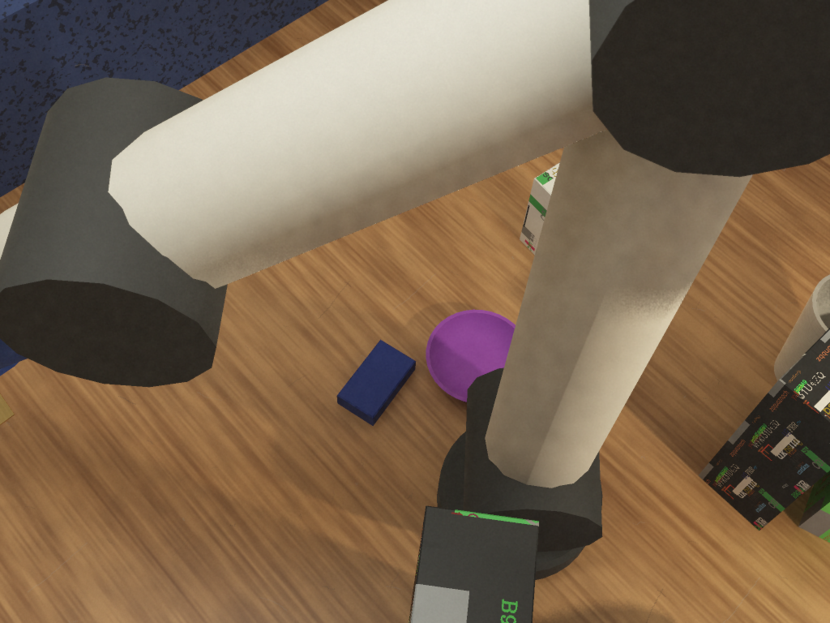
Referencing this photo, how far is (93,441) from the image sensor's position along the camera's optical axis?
0.750m

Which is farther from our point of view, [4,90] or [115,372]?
[4,90]

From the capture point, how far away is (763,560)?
28.51 inches

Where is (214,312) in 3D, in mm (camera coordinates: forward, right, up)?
(396, -82, -1)

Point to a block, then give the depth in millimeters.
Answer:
(376, 382), 765 millimeters

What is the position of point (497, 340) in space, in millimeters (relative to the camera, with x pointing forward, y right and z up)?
(801, 68, -24)

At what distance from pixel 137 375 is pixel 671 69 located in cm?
26.6

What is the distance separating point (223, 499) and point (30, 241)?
39.7 centimetres

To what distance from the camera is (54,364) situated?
1.378 ft

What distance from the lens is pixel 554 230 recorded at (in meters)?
0.404

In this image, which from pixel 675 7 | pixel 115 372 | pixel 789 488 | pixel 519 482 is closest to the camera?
pixel 675 7

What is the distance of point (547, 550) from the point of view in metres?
0.670

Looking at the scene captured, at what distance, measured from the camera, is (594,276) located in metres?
0.397

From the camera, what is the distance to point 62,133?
0.398m

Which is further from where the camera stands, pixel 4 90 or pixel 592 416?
pixel 4 90

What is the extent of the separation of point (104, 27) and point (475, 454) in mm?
479

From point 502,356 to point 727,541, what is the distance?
0.222 metres

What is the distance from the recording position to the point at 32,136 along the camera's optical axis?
83.7 cm
